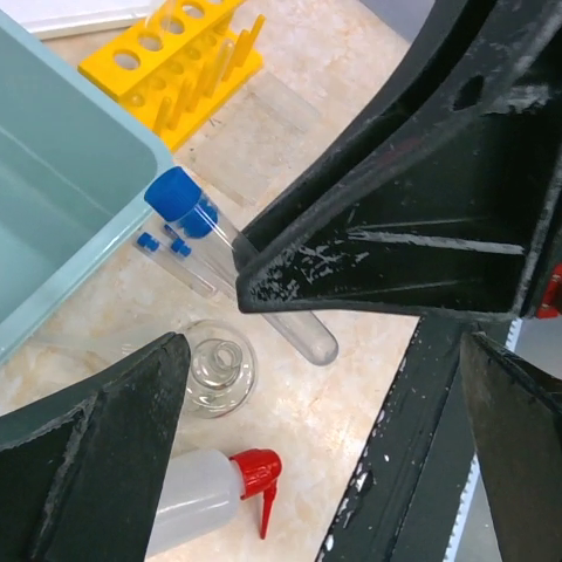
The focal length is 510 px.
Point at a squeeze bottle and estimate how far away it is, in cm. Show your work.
Location: (204, 498)
Opposite edges: (204, 450), (217, 527)
Span in the image = √((217 - 204)² + (527 - 450)²) = 78 px
True span ≈ 5.3 cm
Distance = focal length × true span / span in the image = 510 × 5.3 / 78 = 34.7 cm
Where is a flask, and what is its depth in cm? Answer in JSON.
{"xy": [221, 370], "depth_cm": 43.9}
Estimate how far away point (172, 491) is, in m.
0.348
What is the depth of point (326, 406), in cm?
48.1
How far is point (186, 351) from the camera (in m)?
0.149
